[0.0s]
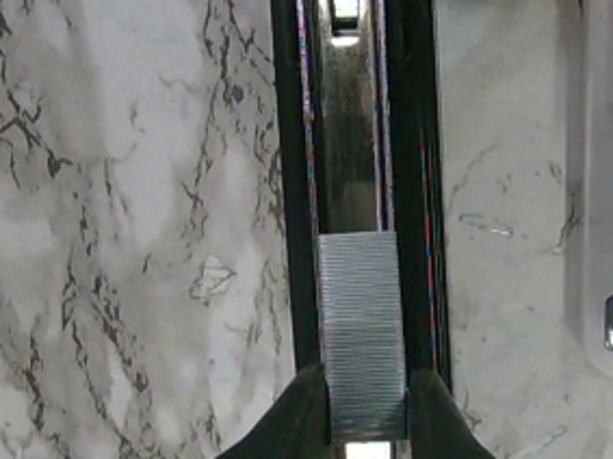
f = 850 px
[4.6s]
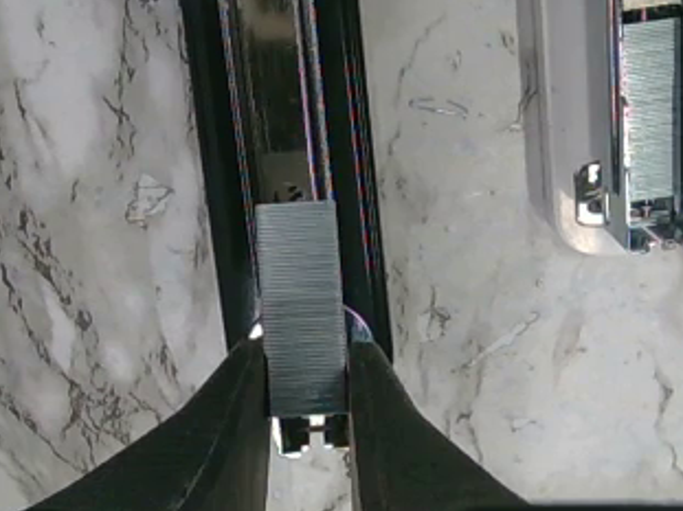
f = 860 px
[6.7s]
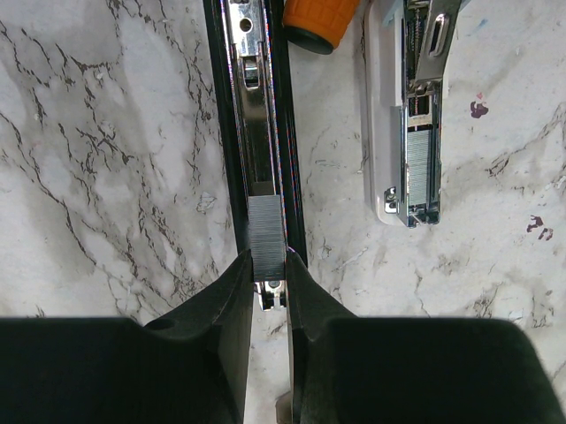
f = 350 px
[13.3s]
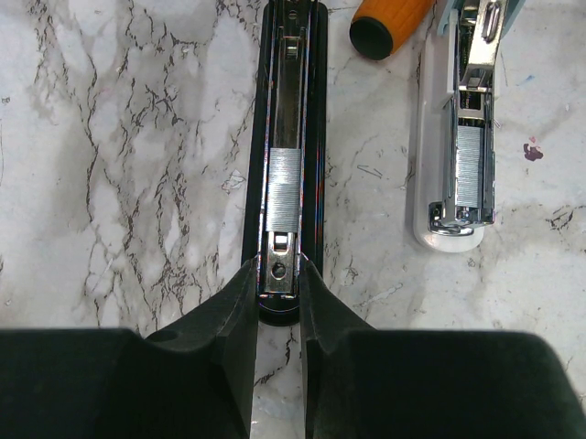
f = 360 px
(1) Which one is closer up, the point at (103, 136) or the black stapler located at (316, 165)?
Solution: black stapler located at (316, 165)
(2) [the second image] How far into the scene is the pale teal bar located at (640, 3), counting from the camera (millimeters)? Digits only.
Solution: 149
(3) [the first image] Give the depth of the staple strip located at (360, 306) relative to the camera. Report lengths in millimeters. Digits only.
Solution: 134
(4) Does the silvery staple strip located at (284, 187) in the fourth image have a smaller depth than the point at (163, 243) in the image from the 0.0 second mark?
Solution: Yep.
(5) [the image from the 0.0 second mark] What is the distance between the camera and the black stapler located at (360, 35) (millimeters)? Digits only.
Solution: 156
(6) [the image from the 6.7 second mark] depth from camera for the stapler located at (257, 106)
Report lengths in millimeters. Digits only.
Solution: 133
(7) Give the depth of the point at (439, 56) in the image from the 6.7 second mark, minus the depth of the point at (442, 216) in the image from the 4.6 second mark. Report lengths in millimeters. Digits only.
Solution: -67
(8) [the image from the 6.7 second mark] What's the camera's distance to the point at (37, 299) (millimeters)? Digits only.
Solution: 191
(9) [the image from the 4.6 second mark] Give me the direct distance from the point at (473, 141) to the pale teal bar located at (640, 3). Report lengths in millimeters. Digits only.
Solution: 46
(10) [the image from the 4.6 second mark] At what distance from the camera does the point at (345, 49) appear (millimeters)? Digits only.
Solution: 155
